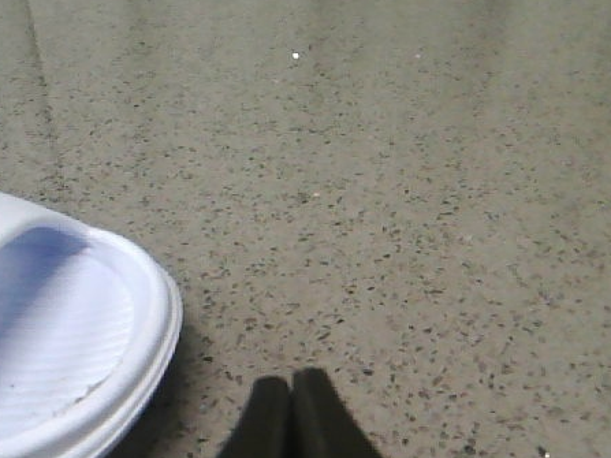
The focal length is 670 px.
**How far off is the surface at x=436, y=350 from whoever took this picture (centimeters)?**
roughly 20 cm

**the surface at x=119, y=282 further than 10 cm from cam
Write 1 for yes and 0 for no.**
1

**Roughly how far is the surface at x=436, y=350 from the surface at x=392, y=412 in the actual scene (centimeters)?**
roughly 3 cm

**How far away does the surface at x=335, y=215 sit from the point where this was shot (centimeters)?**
roughly 26 cm

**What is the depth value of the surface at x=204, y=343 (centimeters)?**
roughly 20 cm

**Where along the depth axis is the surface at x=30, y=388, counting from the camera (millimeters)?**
roughly 156 mm

